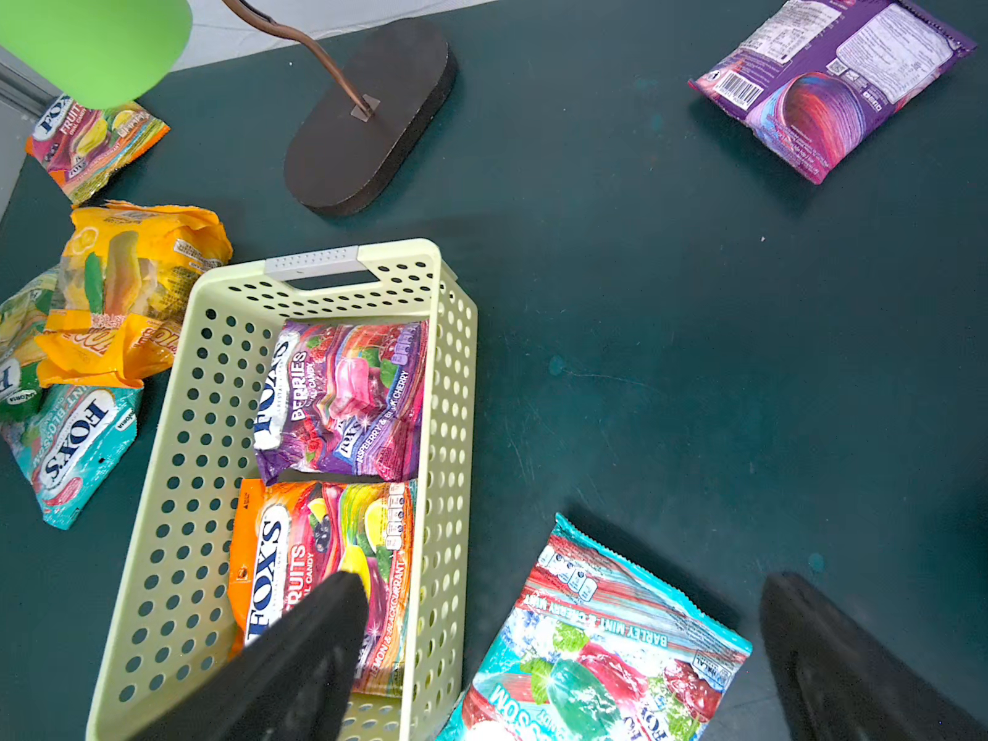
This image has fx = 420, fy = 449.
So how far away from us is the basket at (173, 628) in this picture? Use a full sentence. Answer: Seen from the camera, the basket at (173, 628) lies at a depth of 28.7 centimeters.
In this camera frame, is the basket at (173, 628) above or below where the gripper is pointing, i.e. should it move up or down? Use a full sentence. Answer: In the wrist camera frame, the gripper points at the basket at (173, 628) by going down.
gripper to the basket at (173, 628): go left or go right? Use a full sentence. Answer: With respect to the fingers, the basket at (173, 628) is located on the left.
